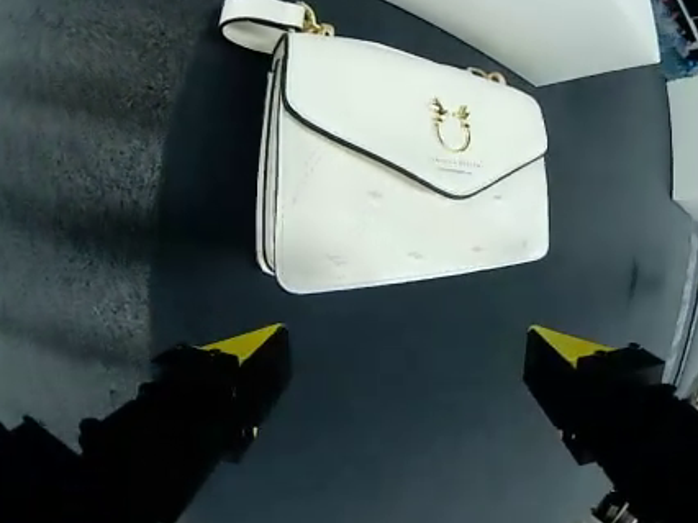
**Of the surface at (448, 379) and the surface at (559, 7), which has the smaller depth?
Options: the surface at (448, 379) | the surface at (559, 7)**
the surface at (559, 7)

**Judging from the image, how far is the surface at (559, 7) from the surface at (177, 336)?
Options: 340mm | 217mm**
340mm

**camera to the surface at (508, 61) distance pls
Options: 35mm | 67mm | 130mm | 252mm**
252mm

**Camera distance of the surface at (426, 412)?
Options: 295mm | 431mm**
295mm

**What's the distance to the surface at (177, 336) from the camera position?
Options: 206mm | 683mm | 375mm**
206mm

**How far into the scene is the surface at (436, 41), counting from the camera?
Options: 106mm | 239mm | 159mm | 71mm**
239mm

**Is the gap between the camera and the surface at (171, 202) smaller than 300mm?
Options: Yes | No**
Yes

